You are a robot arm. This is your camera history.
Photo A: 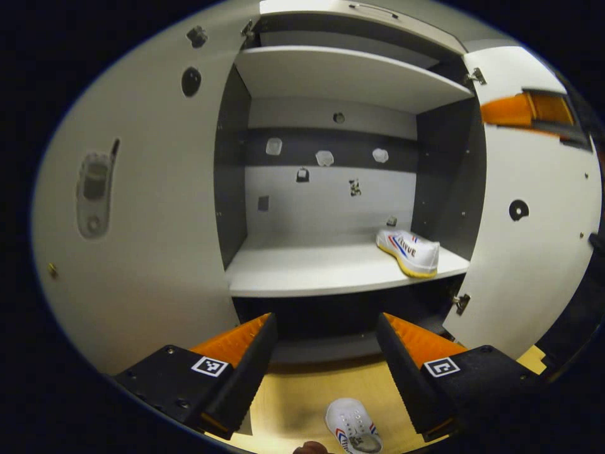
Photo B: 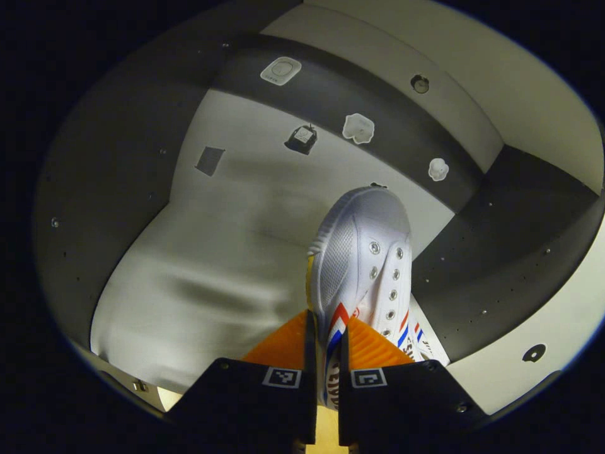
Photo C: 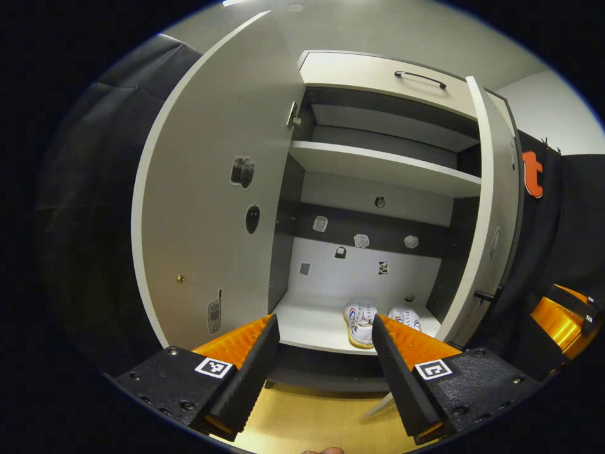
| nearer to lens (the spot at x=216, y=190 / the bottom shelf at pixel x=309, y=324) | spot at x=216, y=190 |
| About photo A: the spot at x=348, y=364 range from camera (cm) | 38.8 |
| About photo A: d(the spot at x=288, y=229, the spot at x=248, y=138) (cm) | 29.8 |
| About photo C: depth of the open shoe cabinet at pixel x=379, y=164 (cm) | 38.1 |
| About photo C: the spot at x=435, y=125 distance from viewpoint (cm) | 38.2 |
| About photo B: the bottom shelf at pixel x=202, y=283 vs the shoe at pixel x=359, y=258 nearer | shoe |
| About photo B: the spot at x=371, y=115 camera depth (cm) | 21.9 |
